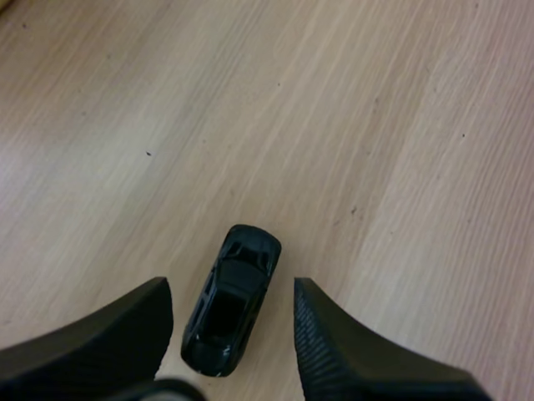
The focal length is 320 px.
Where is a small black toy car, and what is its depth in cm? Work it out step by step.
Pixel: (232, 298)
Endpoints: (201, 374), (259, 229)
Size in the image = sqrt((259 - 201)^2 + (374 - 229)^2) = 156 px
True size ≈ 6.7 cm
Depth = focal length * true size / size in the image = 320 * 6.7 / 156 = 13.7 cm
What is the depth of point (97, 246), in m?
0.162
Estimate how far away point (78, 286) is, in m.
0.158
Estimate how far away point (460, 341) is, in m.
0.164
